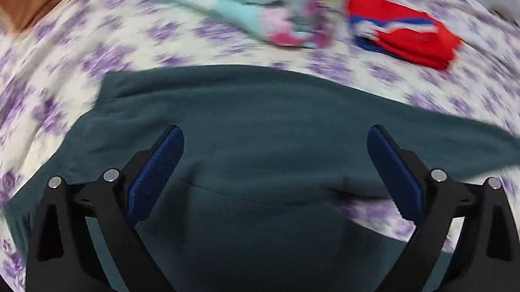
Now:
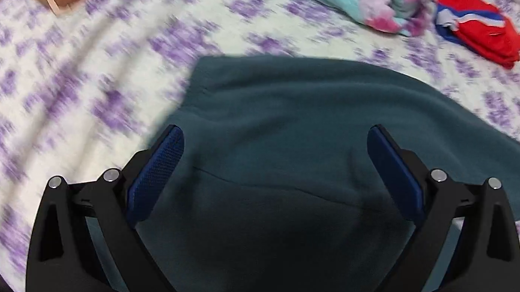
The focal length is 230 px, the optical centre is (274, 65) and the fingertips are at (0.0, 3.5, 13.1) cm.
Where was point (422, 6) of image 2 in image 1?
[319, 16]
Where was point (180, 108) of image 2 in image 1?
[94, 113]
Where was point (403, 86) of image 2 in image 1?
[280, 86]
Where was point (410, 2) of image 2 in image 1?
[310, 15]
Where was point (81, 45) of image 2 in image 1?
[29, 64]
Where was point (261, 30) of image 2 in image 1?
[170, 51]
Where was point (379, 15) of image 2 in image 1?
[280, 30]
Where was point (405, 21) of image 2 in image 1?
[309, 34]
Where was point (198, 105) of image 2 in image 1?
[106, 109]
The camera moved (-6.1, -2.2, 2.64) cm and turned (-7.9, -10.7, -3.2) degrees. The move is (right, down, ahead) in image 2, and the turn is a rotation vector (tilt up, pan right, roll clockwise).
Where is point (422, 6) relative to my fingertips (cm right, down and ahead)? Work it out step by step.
In image 1: (319, 16)
Lens distortion: too large to triangulate
Estimated depth ≈ 22.8 cm
Right of the camera ≈ 17.7 cm
Down from the camera ≈ -7.1 cm
Offset = (right, down, depth) - fingertips = (17.7, -7.1, 22.8) - (0.0, 3.5, 13.1) = (17.7, -10.6, 9.7) cm
Would the fingertips close on that exact spot? no
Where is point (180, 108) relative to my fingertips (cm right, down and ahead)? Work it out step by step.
In image 1: (94, 113)
Lens distortion: too large to triangulate
Estimated depth ≈ 16.9 cm
Right of the camera ≈ -7.5 cm
Down from the camera ≈ 3.5 cm
Offset = (right, down, depth) - fingertips = (-7.5, 3.5, 16.9) - (0.0, 3.5, 13.1) = (-7.5, 0.0, 3.8) cm
Would the fingertips close on that exact spot? no
